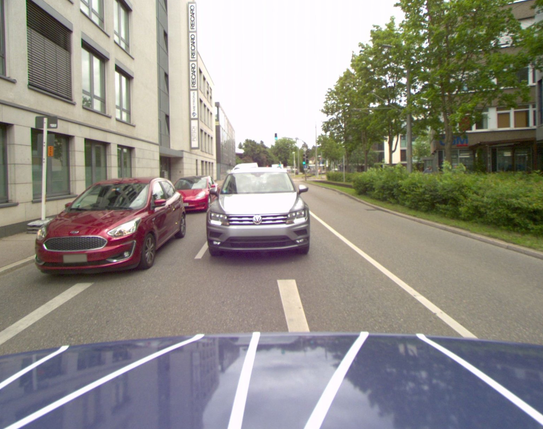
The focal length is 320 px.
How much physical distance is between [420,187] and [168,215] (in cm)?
863

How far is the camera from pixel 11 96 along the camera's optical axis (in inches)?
292

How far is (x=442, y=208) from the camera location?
1002cm

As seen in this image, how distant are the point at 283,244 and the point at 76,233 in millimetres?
3119

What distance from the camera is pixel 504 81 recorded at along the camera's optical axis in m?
15.2

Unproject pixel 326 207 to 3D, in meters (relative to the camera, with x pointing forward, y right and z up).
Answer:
(14.63, 2.44, 0.38)

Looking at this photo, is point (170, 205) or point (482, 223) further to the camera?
point (482, 223)

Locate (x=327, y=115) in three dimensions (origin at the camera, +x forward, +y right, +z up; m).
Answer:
(40.41, 7.21, 12.82)

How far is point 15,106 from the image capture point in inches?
298

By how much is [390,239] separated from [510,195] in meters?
2.80

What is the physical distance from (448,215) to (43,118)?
39.7 ft

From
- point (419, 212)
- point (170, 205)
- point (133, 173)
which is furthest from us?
point (133, 173)

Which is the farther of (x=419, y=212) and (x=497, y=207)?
(x=419, y=212)

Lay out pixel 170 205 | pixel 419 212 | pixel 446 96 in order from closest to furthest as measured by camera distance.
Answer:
1. pixel 170 205
2. pixel 419 212
3. pixel 446 96

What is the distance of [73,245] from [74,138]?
7.55 meters

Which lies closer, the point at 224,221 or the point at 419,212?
the point at 224,221

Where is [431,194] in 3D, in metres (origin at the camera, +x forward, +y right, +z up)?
(10.13, 4.91, 0.68)

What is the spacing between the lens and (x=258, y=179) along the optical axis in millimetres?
6800

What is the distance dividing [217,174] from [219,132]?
9.91 m

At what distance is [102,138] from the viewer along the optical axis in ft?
39.4

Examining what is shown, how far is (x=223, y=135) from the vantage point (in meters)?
56.6

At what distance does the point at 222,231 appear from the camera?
545 centimetres

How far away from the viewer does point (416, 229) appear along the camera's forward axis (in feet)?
31.3
